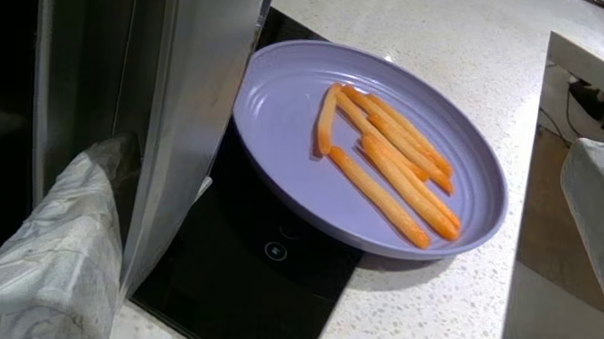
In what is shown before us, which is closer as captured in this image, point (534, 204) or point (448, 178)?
point (448, 178)

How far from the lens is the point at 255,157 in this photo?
29.3 cm

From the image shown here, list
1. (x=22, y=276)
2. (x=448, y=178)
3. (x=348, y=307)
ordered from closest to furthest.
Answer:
(x=22, y=276) < (x=348, y=307) < (x=448, y=178)

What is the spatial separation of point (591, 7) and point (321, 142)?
0.755 metres

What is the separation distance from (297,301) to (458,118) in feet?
0.710

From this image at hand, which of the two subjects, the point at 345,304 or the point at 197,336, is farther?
the point at 345,304

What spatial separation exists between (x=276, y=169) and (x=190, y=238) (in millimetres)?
73

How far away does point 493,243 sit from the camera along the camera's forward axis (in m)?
0.376

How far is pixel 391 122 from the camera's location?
402mm

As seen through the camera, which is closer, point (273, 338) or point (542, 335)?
point (273, 338)

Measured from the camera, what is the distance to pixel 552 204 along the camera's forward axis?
1.889 metres

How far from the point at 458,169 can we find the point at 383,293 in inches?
5.15

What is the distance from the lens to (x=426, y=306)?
1.023 ft

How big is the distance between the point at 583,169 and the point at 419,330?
8.22 inches

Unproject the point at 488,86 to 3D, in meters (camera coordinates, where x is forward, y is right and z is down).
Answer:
(0.560, 0.192, -0.085)

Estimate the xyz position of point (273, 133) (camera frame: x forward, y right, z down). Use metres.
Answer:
(0.349, -0.018, -0.023)

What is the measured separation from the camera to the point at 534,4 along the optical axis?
79.4 cm

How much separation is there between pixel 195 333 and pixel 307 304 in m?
0.061

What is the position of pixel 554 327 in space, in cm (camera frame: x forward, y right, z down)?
(148.7, 70.8, 44.6)

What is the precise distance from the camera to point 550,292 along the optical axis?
157.9cm

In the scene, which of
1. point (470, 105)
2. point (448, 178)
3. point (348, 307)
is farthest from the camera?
point (470, 105)

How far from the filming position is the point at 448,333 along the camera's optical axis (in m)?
0.305

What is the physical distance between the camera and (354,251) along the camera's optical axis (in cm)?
31.2
